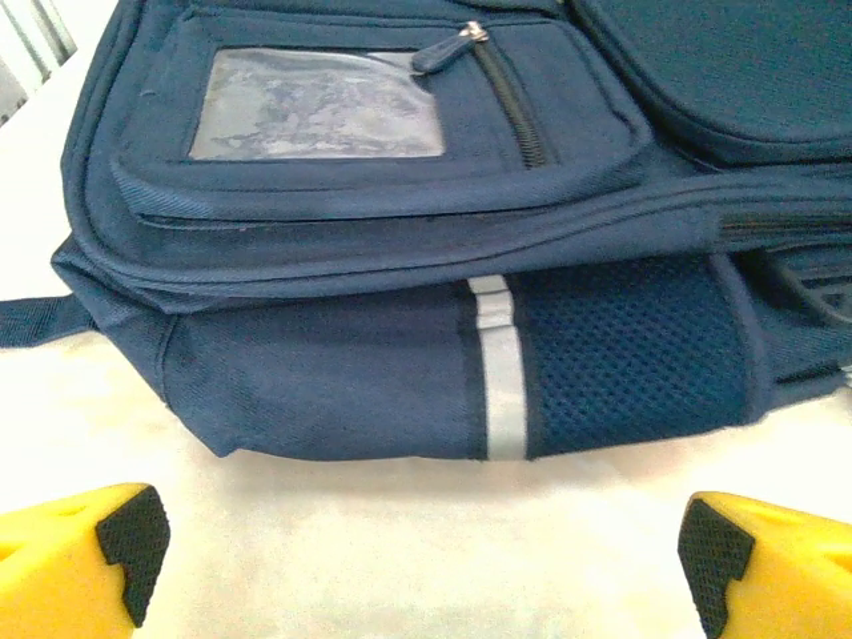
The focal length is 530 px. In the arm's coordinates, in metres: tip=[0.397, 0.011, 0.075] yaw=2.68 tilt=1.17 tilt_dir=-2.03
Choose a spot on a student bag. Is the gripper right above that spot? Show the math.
Student bag: at (400, 266)
Going straight down, the gripper lands at: (426, 603)
Offset right in the picture ~ -0.005 m
Offset up in the picture ~ 0.064 m
Picture right, in the arm's axes = (cos(yaw), sin(yaw)) = (cos(2.68), sin(2.68)) = (-0.895, 0.445)
Picture up, in the arm's axes = (-sin(yaw), cos(yaw)) = (-0.445, -0.895)
Move = offset right * picture right + offset up * picture up = -0.005 * (-0.895, 0.445) + 0.064 * (-0.445, -0.895) = (-0.024, -0.060) m
Goal = tip + move = (0.397, 0.011) + (-0.024, -0.060) = (0.373, -0.049) m
Length of the move = sqrt((-0.024)**2 + (-0.060)**2) = 0.065 m
Lined up (within 0.02 m)? 0.065 >= 0.02, so no
